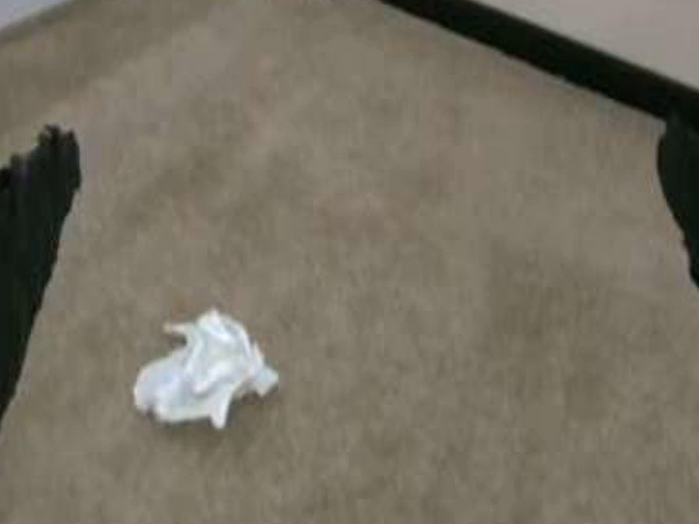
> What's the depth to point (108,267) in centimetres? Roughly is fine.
66 cm
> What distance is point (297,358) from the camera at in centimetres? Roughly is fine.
63 cm
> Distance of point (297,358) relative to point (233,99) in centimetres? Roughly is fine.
36 cm
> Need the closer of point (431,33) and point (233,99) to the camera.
point (233,99)
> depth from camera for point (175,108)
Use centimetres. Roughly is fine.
86 cm
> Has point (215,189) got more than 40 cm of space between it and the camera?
yes
